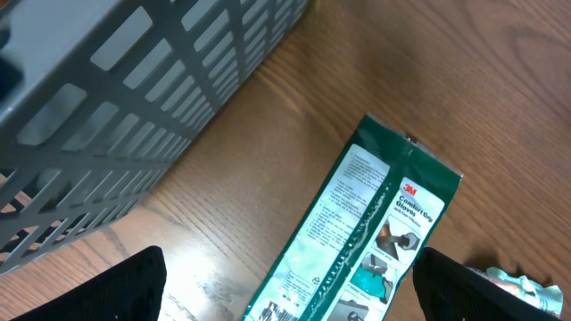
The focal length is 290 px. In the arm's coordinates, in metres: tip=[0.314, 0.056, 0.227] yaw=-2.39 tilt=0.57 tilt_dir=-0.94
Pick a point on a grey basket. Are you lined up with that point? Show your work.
Grey basket: pixel (100, 126)
Where the gripper would land: (269, 214)
Error right in the image ≈ -0.080 m
Error up in the image ≈ 0.052 m
Image right, in the arm's axes = (cos(yaw), sin(yaw)) = (cos(-2.39), sin(-2.39)) = (-0.731, -0.683)
Image up, in the arm's axes = (-sin(yaw), cos(yaw)) = (0.683, -0.731)
Move = error right × image right + error up × image up = -0.080 × (-0.731, -0.683) + 0.052 × (0.683, -0.731) = (0.094, 0.017) m
Goal = tip + move = (0.314, 0.056) + (0.094, 0.017) = (0.408, 0.073) m
Distance to move = √(0.094² + 0.017²) = 0.096 m
Lined up (within 0.02 m)? 0.096 ≥ 0.02, so no
